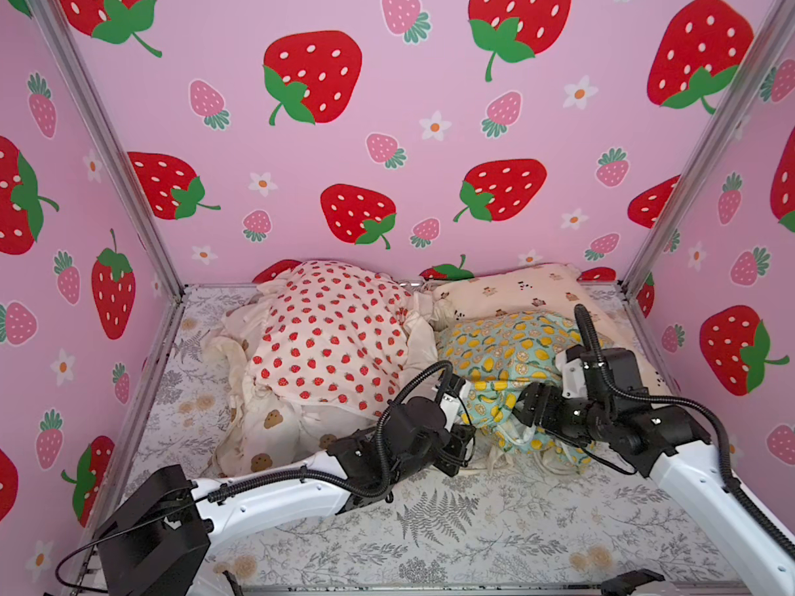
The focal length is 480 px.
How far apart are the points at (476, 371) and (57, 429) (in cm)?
73.2
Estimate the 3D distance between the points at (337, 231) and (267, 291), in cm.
22.9
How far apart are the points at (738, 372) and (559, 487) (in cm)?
40.0
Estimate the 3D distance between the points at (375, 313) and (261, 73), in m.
0.50
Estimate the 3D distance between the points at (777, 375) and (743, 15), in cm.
61.2
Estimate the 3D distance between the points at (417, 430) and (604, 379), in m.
0.25
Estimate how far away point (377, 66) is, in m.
0.88
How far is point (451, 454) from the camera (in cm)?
69.6
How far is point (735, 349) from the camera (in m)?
0.91
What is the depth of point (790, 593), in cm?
41.2
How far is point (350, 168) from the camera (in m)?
1.04
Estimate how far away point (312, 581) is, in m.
0.81
